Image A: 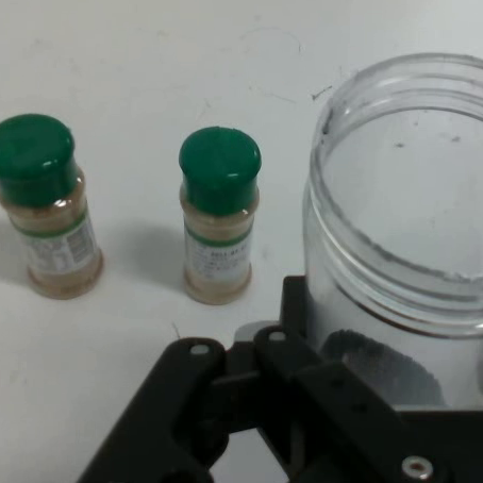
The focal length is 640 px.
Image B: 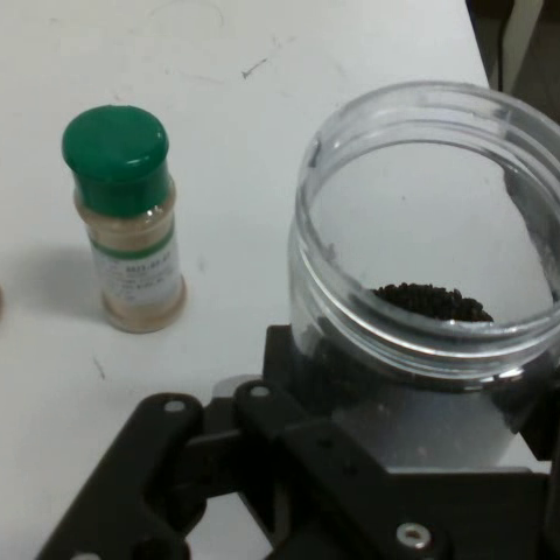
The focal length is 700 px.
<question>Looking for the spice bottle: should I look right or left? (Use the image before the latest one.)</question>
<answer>Left</answer>
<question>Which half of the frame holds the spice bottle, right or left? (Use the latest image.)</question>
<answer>Left</answer>
